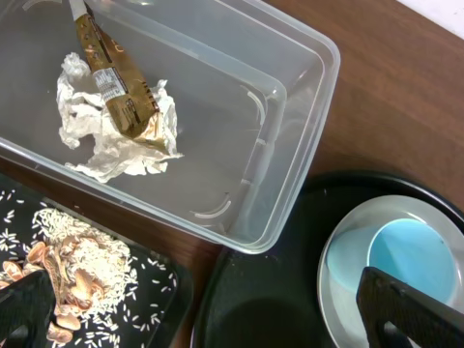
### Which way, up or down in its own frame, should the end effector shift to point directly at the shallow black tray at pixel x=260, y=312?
down

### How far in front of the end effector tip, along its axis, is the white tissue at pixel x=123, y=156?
0.172 metres

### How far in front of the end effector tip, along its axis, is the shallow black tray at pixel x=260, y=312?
0.146 metres

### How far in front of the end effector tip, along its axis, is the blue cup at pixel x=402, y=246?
0.155 metres

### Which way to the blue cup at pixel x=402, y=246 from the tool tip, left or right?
right

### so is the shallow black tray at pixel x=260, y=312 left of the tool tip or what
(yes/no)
no

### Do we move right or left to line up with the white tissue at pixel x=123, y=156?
left

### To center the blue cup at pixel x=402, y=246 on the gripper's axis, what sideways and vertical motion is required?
right by 0.176 metres and down by 0.111 metres

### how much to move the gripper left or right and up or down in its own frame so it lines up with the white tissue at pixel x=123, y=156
left by 0.071 metres and down by 0.030 metres

